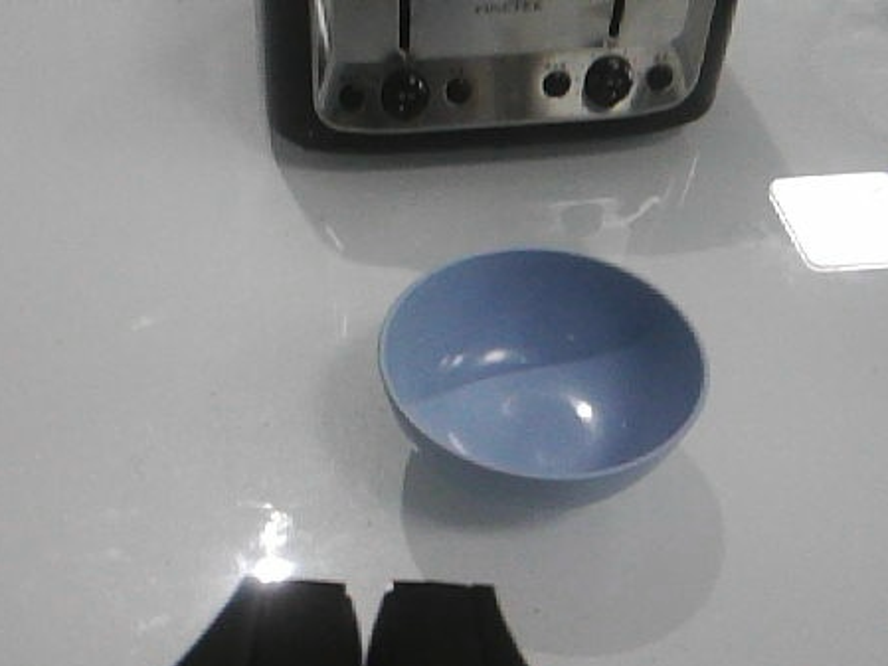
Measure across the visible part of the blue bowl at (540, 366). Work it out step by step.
Real size ≈ 13.3 cm
Edge pixels: (380, 366), (705, 366)
Size in pixels = 705 − 380 = 325 px
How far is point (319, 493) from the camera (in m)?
0.428
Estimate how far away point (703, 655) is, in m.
0.376
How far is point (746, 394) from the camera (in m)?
0.462
